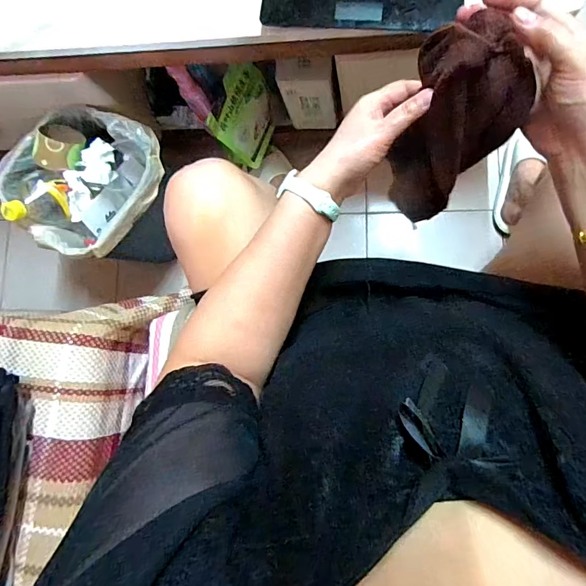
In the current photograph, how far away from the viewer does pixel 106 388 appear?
636 millimetres

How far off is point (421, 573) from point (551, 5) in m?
0.623

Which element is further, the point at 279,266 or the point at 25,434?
the point at 25,434

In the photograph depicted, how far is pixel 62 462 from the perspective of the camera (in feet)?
1.985

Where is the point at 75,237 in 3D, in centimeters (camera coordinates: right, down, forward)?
(-39.5, -10.8, 76.3)

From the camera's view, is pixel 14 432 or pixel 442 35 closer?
pixel 442 35

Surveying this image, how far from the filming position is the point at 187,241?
461 mm

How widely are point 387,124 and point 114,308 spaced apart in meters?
0.574

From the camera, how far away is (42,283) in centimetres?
108.5

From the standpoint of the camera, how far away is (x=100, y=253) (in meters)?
0.703

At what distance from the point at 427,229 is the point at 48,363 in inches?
30.46

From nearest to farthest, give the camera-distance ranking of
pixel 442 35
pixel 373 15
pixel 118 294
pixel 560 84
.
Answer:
pixel 560 84
pixel 442 35
pixel 373 15
pixel 118 294

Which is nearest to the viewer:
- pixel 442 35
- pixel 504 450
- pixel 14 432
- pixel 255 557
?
pixel 255 557

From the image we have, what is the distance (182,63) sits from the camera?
25.36 inches

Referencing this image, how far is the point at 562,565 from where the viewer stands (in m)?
0.200

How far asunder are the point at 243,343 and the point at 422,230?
27.14 inches

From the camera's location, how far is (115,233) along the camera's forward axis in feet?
2.305

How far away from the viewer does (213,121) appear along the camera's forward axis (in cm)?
68.5

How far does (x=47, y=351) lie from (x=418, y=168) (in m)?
0.558

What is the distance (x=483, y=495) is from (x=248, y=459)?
0.142 m

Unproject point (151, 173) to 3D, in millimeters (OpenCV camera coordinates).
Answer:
(-240, -211, 692)

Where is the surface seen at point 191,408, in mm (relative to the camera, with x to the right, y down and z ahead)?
(-72, 81, 310)

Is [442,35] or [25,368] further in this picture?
[25,368]
